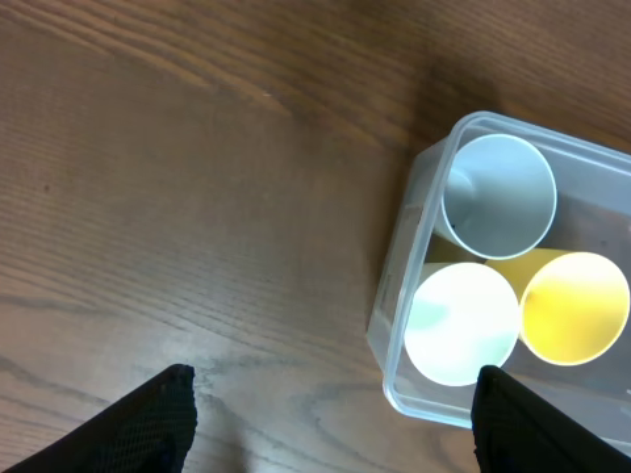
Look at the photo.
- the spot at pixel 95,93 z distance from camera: 31.1 cm
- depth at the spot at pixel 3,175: 30.7 cm
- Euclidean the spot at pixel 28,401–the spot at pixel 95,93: 23.1 cm
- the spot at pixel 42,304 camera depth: 31.6 cm
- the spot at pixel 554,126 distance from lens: 35.5 cm
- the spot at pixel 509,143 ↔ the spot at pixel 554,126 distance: 13.1 cm
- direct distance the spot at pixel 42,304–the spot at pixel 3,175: 9.6 cm
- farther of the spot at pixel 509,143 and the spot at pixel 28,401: the spot at pixel 28,401
